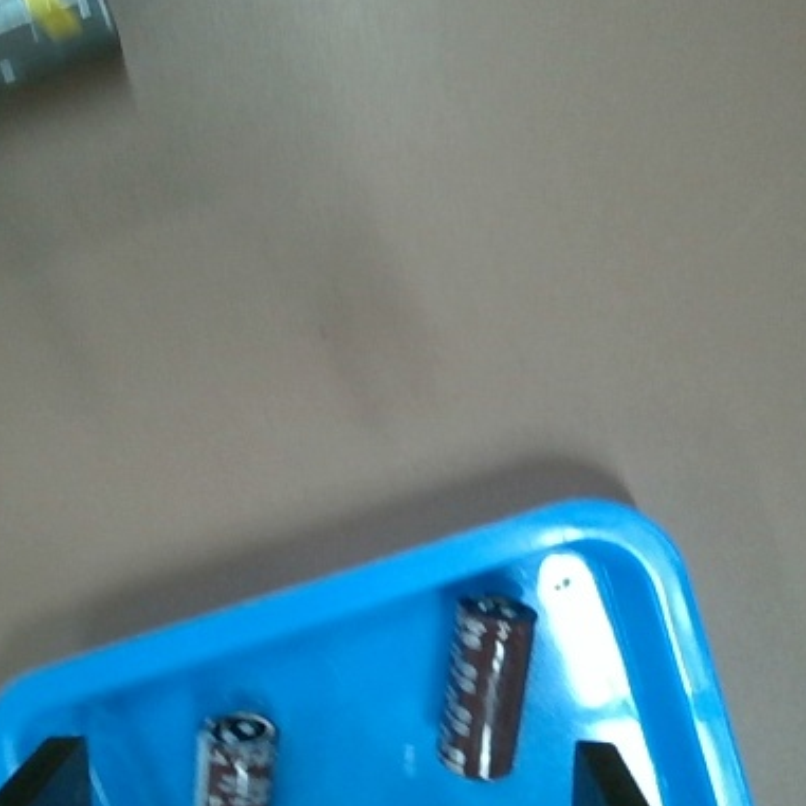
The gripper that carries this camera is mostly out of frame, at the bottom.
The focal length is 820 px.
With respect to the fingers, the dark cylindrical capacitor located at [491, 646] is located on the right.
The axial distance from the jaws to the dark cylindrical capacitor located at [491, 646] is 12 cm.
